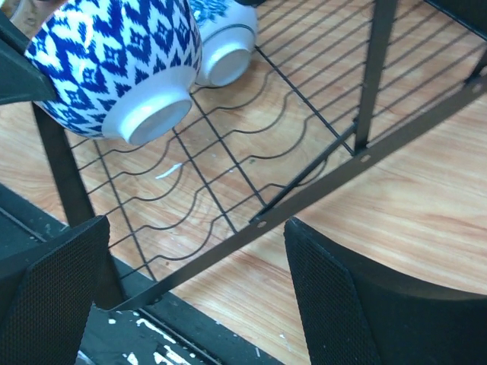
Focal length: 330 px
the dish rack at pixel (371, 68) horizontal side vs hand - Right.
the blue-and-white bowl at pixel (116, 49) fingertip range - 9.3 centimeters.
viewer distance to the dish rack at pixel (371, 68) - 16.3 centimeters.
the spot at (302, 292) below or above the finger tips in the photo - Below.
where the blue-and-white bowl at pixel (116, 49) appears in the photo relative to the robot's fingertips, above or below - Above.
